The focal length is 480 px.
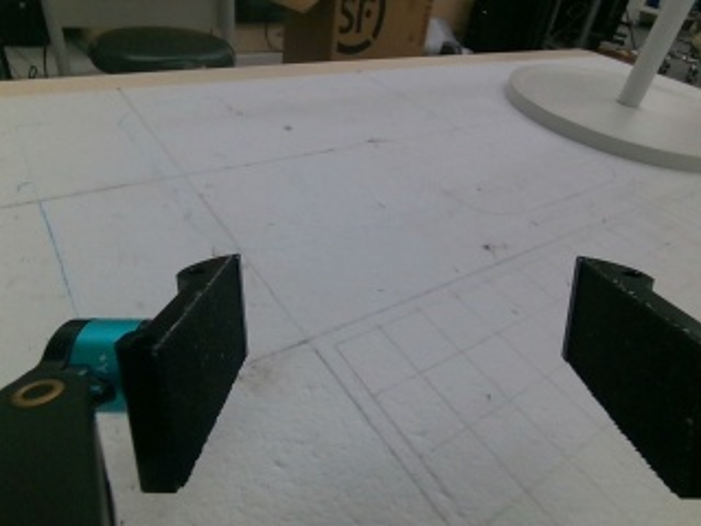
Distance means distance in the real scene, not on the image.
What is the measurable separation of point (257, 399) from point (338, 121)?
228mm

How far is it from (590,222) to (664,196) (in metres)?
0.082

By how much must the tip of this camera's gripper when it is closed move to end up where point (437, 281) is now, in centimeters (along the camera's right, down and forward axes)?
(2.5, 0.0, 8.9)

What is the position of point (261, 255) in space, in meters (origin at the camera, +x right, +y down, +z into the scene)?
(-0.037, -0.003, 0.202)

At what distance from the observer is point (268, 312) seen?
0.580 feet

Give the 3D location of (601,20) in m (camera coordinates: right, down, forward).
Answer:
(1.470, -1.419, 2.737)

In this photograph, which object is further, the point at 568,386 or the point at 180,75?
the point at 180,75

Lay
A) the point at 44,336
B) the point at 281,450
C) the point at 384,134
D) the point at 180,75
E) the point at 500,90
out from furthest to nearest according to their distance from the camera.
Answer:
the point at 500,90 → the point at 180,75 → the point at 384,134 → the point at 44,336 → the point at 281,450

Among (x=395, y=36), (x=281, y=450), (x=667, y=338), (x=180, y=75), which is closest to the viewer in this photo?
(x=667, y=338)

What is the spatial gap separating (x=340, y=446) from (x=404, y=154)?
205mm

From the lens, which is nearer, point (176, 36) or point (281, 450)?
point (281, 450)

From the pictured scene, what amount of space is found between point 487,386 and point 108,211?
0.176 meters

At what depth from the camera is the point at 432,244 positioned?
22.4 centimetres

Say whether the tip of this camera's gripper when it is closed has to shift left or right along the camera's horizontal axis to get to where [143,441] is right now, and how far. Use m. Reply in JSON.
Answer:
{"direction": "left", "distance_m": 0.041}

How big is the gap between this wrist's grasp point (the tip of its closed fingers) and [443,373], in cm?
6.2

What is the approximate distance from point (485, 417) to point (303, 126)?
22.7cm

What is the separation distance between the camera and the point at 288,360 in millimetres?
160

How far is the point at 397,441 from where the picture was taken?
14.1 centimetres

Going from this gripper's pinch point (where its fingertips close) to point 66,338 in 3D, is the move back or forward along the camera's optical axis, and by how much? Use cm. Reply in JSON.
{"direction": "back", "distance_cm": 3.6}

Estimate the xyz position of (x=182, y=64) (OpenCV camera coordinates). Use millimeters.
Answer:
(-356, -421, 1013)

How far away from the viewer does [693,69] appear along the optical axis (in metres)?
2.701

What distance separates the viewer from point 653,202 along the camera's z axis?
0.289m

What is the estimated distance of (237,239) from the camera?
0.208 m

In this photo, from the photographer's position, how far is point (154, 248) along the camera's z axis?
197 mm

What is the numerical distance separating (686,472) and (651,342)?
0.75 inches

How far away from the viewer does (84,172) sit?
0.237 m

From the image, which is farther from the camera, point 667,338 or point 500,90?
point 500,90
